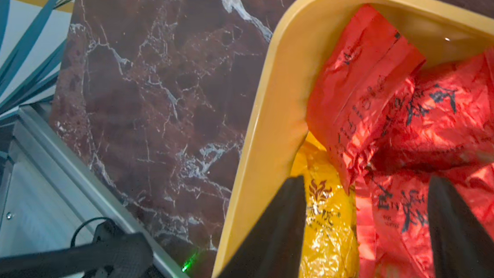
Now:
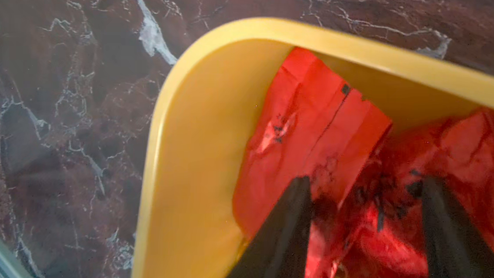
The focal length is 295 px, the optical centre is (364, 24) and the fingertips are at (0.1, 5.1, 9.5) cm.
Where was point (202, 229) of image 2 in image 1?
[282, 125]
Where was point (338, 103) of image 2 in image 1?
[391, 43]
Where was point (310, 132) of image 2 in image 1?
[370, 59]
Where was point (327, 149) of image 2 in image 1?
[380, 71]
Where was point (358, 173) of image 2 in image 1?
[398, 88]
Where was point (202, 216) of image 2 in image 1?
[285, 118]
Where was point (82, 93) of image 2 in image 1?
[164, 38]
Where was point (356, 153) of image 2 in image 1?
[398, 75]
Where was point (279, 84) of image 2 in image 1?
[351, 27]
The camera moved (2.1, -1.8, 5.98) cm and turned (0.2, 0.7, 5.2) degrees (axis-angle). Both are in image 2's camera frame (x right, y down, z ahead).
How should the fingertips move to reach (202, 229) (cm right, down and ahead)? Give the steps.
Same point in image 1: (282, 125)
Lens distortion: small
Without the rotation = (282, 125) rotated by (-0.2, -0.7, -5.2) degrees = (288, 134)
Parallax in y = 134 − 229 = -95 px
Pixels from centre = 134 − 24 = 110 px
Depth = (focal length × move down − pixels from centre × move ahead) ÷ parallax = (295 × (-1.8) − 110 × 5.98) ÷ (-95) = (-531 − 657.8) ÷ (-95) = -1188.8 ÷ (-95) = 12.5 cm
Right of the camera ≈ -6.9 cm
Down from the camera ≈ 8.2 cm
Offset = (right, down, depth) − fingertips = (-6.9, 8.2, 12.5) − (0.1, 5.1, 9.5) = (-7.0, 3.1, 3.0) cm
Between the fingers? no
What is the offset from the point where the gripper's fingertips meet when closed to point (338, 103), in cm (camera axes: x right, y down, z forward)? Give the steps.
Same point in image 1: (391, 43)
Lens distortion: small
Without the rotation = (391, 43) rotated by (-0.2, -0.7, -5.2) degrees = (389, 42)
Parallax in y = 42 − 103 = -61 px
Pixels from centre = 42 − 24 = 18 px
Depth = (focal length × move down − pixels from centre × move ahead) ÷ parallax = (295 × (-1.8) − 18 × 5.98) ÷ (-61) = (-531 − 107.64) ÷ (-61) = -638.64 ÷ (-61) = 10.5 cm
Right of the camera ≈ -0.9 cm
Down from the camera ≈ 2.6 cm
Offset = (right, down, depth) − fingertips = (-0.9, 2.6, 10.5) − (0.1, 5.1, 9.5) = (-1.0, -2.5, 1.0) cm
Between the fingers? no
